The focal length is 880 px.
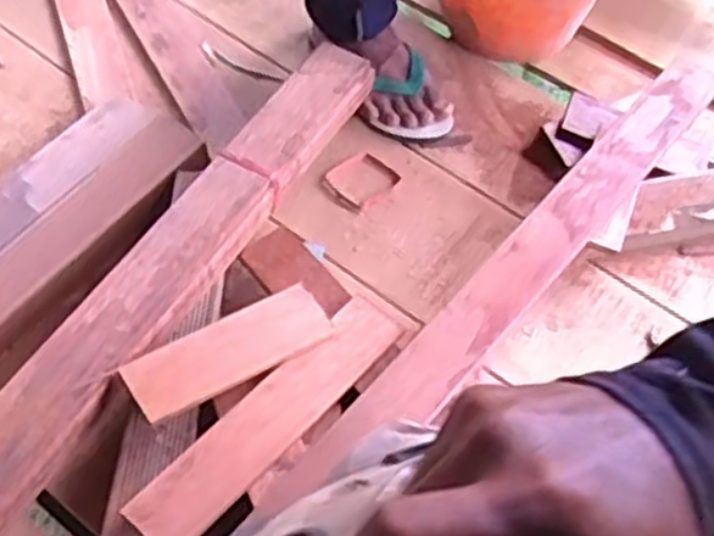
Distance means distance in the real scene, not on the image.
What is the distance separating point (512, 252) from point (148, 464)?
42.9cm

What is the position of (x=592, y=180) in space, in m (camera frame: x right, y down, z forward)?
(0.259, -0.094, 0.974)

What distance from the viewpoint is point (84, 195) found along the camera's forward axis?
980 millimetres

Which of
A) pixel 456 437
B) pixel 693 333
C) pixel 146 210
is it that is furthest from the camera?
pixel 146 210

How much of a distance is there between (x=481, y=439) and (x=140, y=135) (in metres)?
0.863

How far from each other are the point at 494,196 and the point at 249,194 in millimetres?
333

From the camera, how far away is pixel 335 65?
3.416 feet

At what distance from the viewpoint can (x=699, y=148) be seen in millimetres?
1131

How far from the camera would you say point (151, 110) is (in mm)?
1090

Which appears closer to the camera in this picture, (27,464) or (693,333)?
(693,333)

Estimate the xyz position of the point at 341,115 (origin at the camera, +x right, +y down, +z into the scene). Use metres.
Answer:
(-0.018, -0.176, 1.030)

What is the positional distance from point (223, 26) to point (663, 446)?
106.6cm

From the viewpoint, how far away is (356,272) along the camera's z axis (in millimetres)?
1018

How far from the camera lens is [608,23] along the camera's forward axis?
1.245 meters

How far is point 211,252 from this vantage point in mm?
908

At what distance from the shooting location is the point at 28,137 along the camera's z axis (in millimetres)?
1099

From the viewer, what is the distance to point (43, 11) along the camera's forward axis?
1.200 metres

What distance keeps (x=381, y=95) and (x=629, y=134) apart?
30.4cm

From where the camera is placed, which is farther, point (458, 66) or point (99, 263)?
point (458, 66)

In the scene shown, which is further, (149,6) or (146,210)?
(149,6)

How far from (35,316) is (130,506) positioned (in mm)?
256

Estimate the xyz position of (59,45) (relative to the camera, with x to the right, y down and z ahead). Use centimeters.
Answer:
(-39.3, -29.1, 117.3)

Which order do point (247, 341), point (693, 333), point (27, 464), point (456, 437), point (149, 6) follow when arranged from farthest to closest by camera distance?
point (149, 6), point (247, 341), point (27, 464), point (693, 333), point (456, 437)
